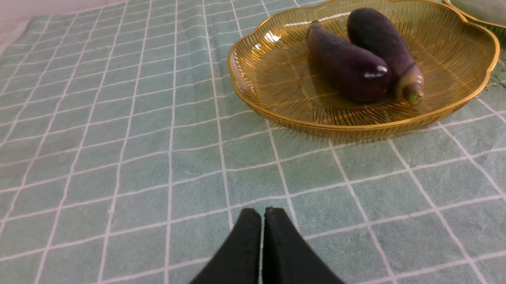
The eggplant @ (x=355, y=71) less wide than 8 centimetres? Yes or no? Answer: yes
what is distance of the eggplant @ (x=355, y=71) to the camera
Give it in centimetres. Number only. Answer: 32.0
